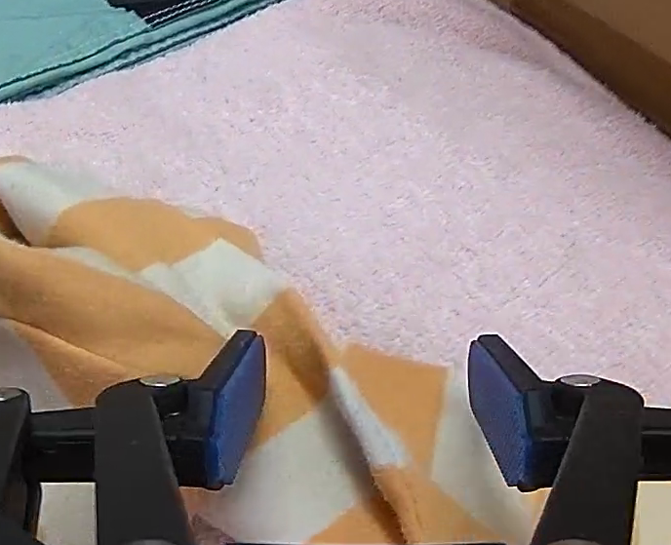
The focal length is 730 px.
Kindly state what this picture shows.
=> The picture shows the two fingers of a gripper over a rumpled patterned cloth lying on a soft, light-coloured surface.
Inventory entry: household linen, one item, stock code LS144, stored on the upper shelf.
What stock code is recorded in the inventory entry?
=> LS144
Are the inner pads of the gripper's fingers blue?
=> Yes, they are blue.
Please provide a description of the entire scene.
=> A black gripper with two blue-padded fingers is positioned above a crumpled orange-and-white patterned cloth. The cloth rests on a pale pink, fuzzy surface. A teal fabric-like item is visible in the upper left corner, and a brown object occupies the upper right corner.
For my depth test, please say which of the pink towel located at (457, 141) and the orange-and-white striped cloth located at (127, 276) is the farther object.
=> pink towel
